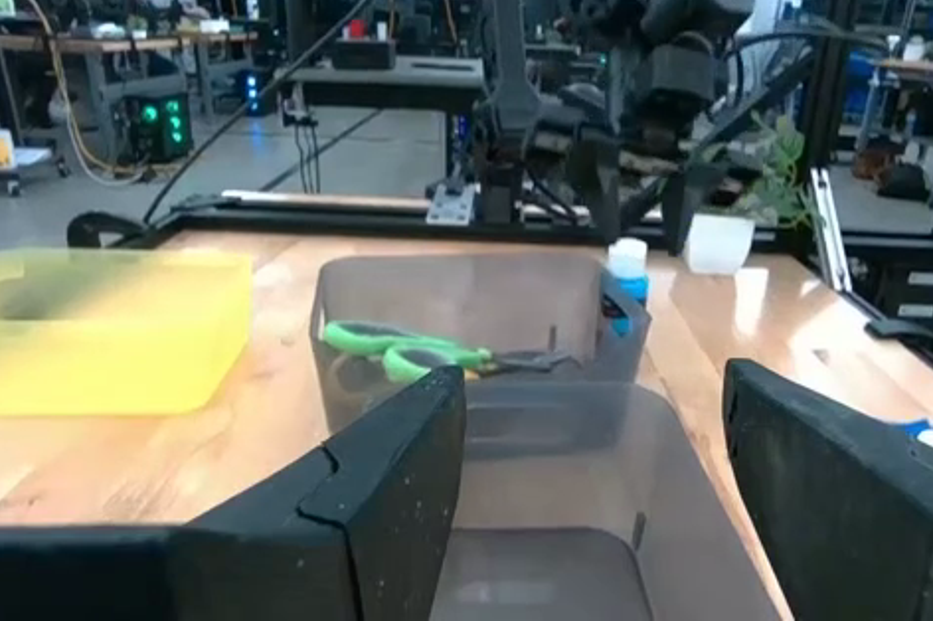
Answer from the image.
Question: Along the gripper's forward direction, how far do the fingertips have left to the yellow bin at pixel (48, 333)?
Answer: That'd be 22.0cm.

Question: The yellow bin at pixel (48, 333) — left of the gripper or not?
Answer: Yes.

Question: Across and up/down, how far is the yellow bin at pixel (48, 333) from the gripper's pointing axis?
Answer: You'd move 27.8cm to the left and 9.5cm down.

